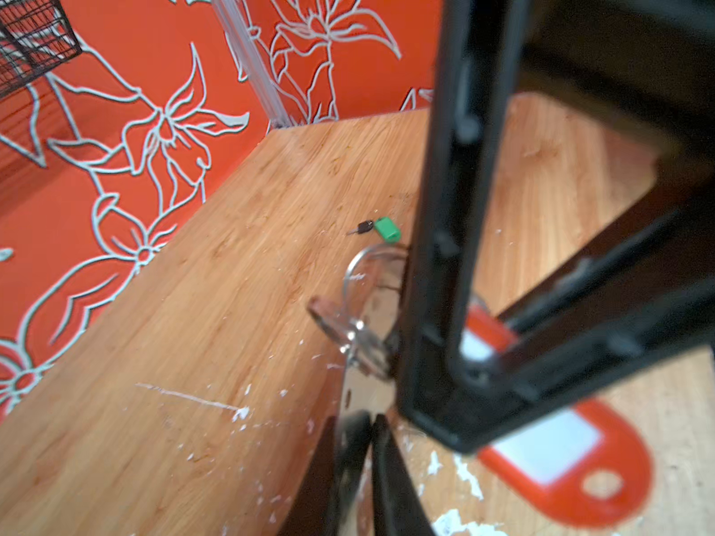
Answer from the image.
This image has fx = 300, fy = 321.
* **the green-tagged key lateral side vs the fingertips:** Right
* **measured depth of the green-tagged key:** 0.396 meters
